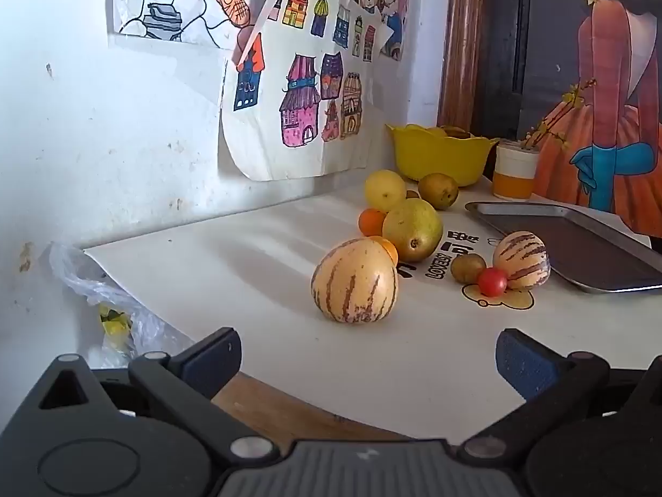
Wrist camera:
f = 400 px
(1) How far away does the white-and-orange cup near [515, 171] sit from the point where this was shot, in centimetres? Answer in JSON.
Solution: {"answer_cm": 65.8}
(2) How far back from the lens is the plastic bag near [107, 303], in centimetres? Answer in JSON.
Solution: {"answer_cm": 19.2}
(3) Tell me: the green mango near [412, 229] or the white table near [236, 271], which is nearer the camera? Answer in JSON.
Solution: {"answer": "white table"}
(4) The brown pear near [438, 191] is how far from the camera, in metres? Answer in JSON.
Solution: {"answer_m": 0.532}
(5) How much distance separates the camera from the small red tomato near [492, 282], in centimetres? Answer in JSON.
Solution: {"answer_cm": 29.1}
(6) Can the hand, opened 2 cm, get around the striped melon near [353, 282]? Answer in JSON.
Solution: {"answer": false}
